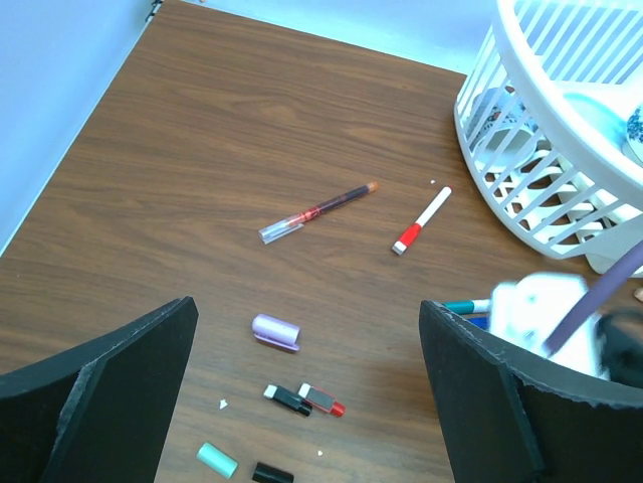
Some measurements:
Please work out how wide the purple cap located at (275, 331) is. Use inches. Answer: 0.9 in.
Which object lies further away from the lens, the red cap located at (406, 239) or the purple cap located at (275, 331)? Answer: The red cap.
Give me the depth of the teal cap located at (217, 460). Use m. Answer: 0.292 m.
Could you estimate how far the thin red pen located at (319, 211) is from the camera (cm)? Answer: 40.7 cm.
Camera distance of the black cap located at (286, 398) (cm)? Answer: 31.6 cm.
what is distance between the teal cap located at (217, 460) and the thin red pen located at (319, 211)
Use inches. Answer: 9.4 in.
